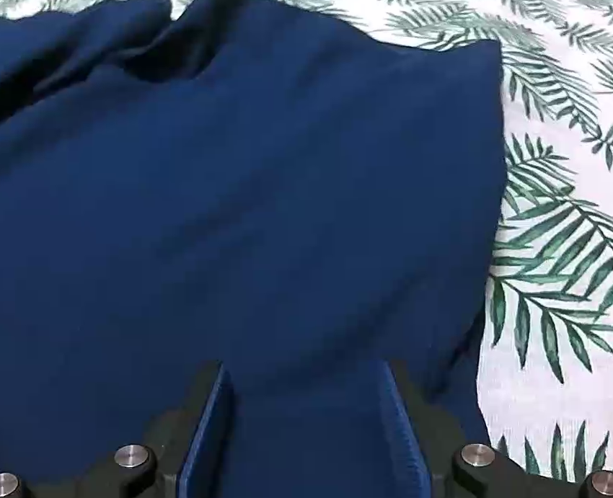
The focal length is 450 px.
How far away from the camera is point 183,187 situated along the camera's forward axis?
17.9 cm

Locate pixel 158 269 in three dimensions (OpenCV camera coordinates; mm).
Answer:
(-52, 7, 150)

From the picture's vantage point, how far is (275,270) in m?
0.151

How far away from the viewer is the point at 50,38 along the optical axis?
0.233 m

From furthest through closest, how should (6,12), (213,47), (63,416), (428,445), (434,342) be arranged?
(6,12)
(213,47)
(434,342)
(63,416)
(428,445)

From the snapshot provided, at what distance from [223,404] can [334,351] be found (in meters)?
0.039

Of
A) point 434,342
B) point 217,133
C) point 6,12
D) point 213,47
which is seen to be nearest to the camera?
point 434,342

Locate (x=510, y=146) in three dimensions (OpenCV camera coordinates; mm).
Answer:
(124, -63, 244)

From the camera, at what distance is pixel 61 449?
10.5cm

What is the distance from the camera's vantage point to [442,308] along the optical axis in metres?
0.143

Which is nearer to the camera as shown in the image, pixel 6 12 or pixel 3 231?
pixel 3 231

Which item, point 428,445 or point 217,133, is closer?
point 428,445

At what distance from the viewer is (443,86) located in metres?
0.229

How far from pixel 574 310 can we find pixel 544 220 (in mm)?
62

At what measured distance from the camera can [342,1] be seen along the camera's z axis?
0.385m

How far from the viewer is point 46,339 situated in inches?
5.06

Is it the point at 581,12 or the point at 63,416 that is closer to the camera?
the point at 63,416

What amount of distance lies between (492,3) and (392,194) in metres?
0.365

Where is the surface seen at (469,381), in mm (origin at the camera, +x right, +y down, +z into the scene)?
(53, 43, 133)

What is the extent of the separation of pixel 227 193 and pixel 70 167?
3.23 inches

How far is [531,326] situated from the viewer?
155 millimetres

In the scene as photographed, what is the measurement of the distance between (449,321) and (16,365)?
0.146 m

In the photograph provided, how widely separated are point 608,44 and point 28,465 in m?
0.549
